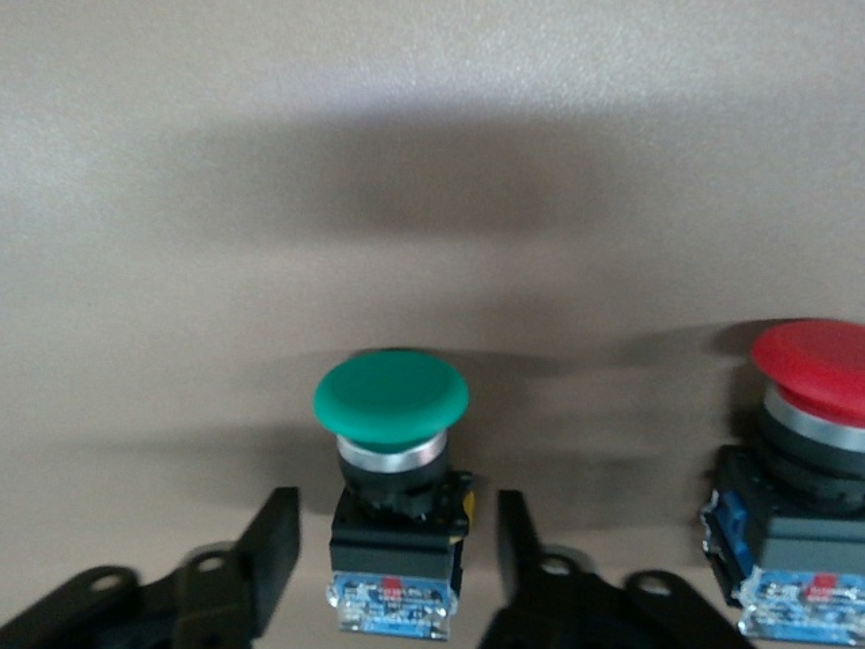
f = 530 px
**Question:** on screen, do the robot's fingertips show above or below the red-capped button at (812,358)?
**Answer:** below

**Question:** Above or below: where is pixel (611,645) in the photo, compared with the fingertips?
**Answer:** below

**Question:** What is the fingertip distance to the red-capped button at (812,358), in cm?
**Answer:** 11.9cm

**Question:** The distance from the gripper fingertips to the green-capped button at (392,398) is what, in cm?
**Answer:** 5.4cm

